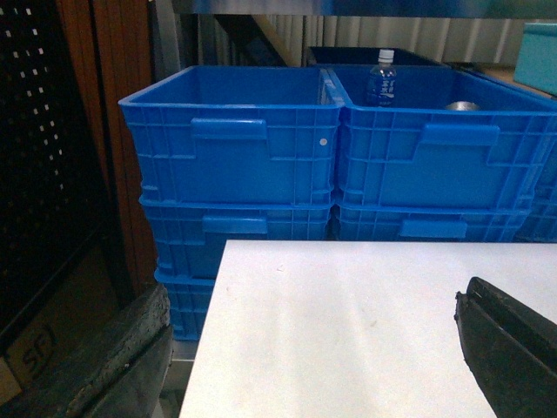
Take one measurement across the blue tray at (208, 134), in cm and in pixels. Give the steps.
Actual size ≈ 29.0 cm
Edge pixels: (133, 133), (335, 136)
Size in pixels = √((335 - 133)² + (136 - 133)²) = 202 px
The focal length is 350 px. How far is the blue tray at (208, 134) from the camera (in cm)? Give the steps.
Depth = focal length · actual size / size in pixels = 350 · 29.0 / 202 = 50.2 cm
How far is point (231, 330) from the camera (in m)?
0.409
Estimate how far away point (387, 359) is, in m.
0.377
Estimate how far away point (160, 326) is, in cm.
9.5
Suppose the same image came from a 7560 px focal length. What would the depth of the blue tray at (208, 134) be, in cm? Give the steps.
Depth = focal length · actual size / size in pixels = 7560 · 29.0 / 202 = 1085.3 cm
